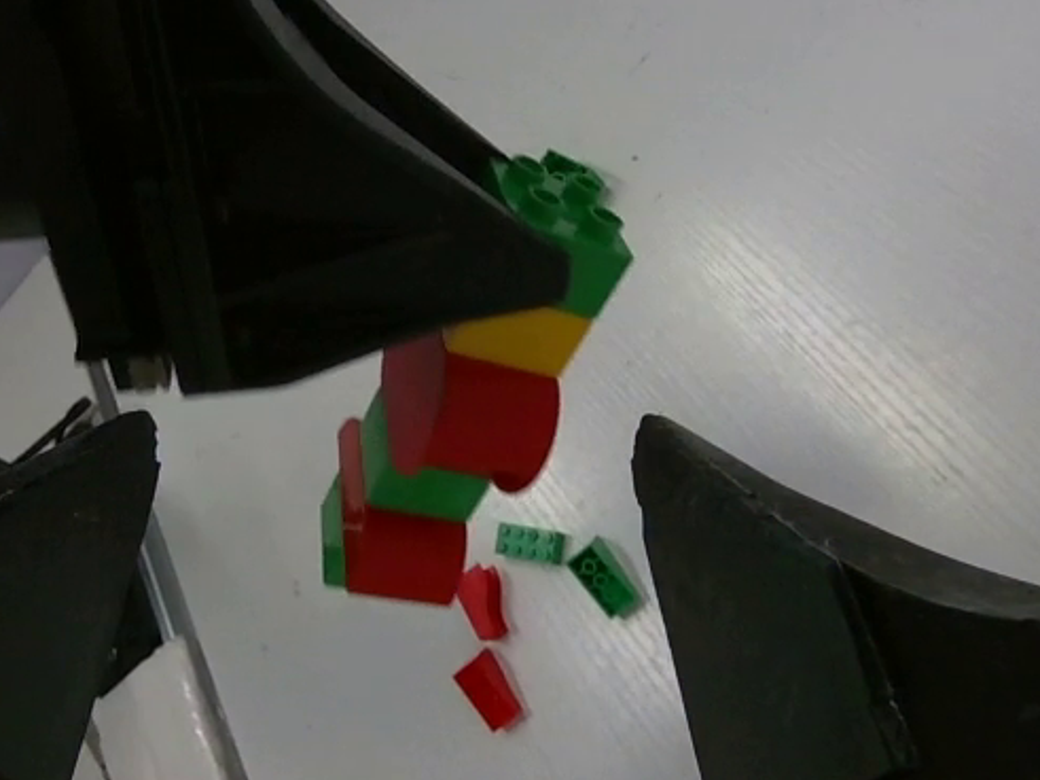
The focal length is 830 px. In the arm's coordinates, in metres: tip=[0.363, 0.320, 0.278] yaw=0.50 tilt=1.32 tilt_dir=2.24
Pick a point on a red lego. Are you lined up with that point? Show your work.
Red lego: pixel (462, 414)
Spot straight below the gripper: (766, 573)
Offset right in the picture: about -0.014 m
Offset up in the picture: about 0.018 m
Picture right, in the arm's axes = (cos(yaw), sin(yaw)) = (cos(0.50), sin(0.50)) = (0.878, 0.479)
Picture up, in the arm's axes = (-sin(yaw), cos(yaw)) = (-0.479, 0.878)
Move = offset right * picture right + offset up * picture up = -0.014 * (0.878, 0.479) + 0.018 * (-0.479, 0.878) = (-0.021, 0.009) m
New position = tip + move = (0.363, 0.320) + (-0.021, 0.009) = (0.342, 0.329) m
Length of the move = sqrt((-0.021)^2 + 0.009^2) = 0.023 m
Lined up (within 0.02 m)? 0.023 >= 0.02, so no
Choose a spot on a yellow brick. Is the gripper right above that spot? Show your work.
Yellow brick: pixel (534, 340)
Spot straight below the gripper: (766, 573)
Offset right in the picture: about 0.005 m (as if seen from straight overhead; perspective puts the point's pixel left of the landing spot)
Offset up in the picture: about 0.034 m
Picture right, in the arm's axes = (cos(yaw), sin(yaw)) = (cos(0.50), sin(0.50)) = (0.878, 0.479)
Picture up, in the arm's axes = (-sin(yaw), cos(yaw)) = (-0.479, 0.878)
Move = offset right * picture right + offset up * picture up = 0.005 * (0.878, 0.479) + 0.034 * (-0.479, 0.878) = (-0.012, 0.032) m
New position = tip + move = (0.363, 0.320) + (-0.012, 0.032) = (0.351, 0.352) m
Length of the move = sqrt((-0.012)^2 + 0.032^2) = 0.034 m
Lined up (within 0.02 m)? 0.034 >= 0.02, so no
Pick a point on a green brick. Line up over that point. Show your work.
Green brick: pixel (596, 566)
Spot straight below the gripper: (766, 573)
Offset right in the picture: about -0.070 m
Offset up in the picture: about 0.006 m
Picture right, in the arm's axes = (cos(yaw), sin(yaw)) = (cos(0.50), sin(0.50)) = (0.878, 0.479)
Picture up, in the arm's axes = (-sin(yaw), cos(yaw)) = (-0.479, 0.878)
Move = offset right * picture right + offset up * picture up = -0.070 * (0.878, 0.479) + 0.006 * (-0.479, 0.878) = (-0.064, -0.028) m
New position = tip + move = (0.363, 0.320) + (-0.064, -0.028) = (0.299, 0.292) m
Length of the move = sqrt((-0.064)^2 + (-0.028)^2) = 0.070 m
Already lined up (within 0.02 m)? 0.070 >= 0.02, so no
